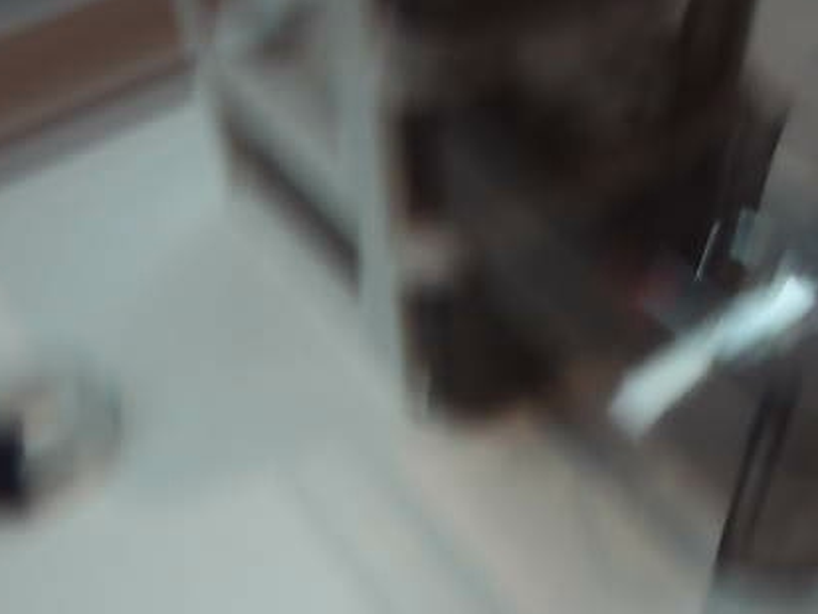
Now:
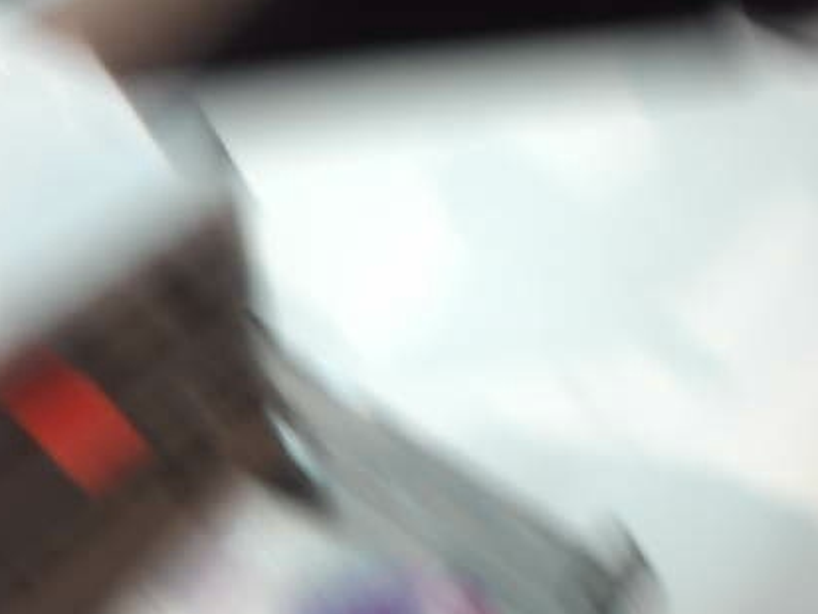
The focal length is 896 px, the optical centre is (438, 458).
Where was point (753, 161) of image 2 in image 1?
out of view
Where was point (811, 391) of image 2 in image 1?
out of view
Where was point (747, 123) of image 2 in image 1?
out of view
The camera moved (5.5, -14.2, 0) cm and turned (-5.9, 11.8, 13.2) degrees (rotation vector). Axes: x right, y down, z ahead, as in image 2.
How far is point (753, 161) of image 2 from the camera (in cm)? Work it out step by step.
Same point in image 1: out of view, so can't triangulate
Estimated depth ≈ 43.2 cm
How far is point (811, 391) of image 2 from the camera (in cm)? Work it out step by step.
Same point in image 1: out of view, so can't triangulate
Estimated depth ≈ 34.9 cm
